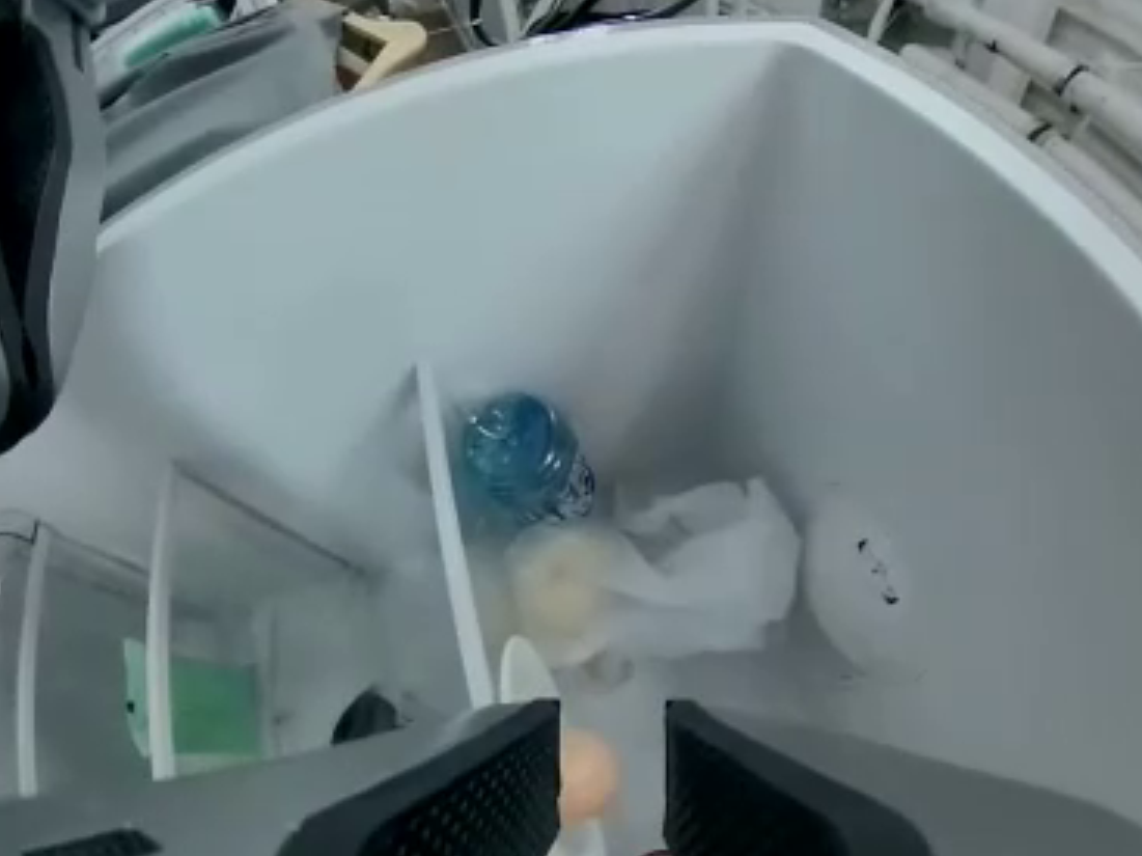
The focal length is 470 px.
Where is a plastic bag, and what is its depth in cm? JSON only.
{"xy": [689, 574], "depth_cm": 29.2}
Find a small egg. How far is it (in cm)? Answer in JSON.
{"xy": [586, 757], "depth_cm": 20.0}
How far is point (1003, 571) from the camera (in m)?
0.153
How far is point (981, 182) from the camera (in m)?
0.112
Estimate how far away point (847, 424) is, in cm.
23.2
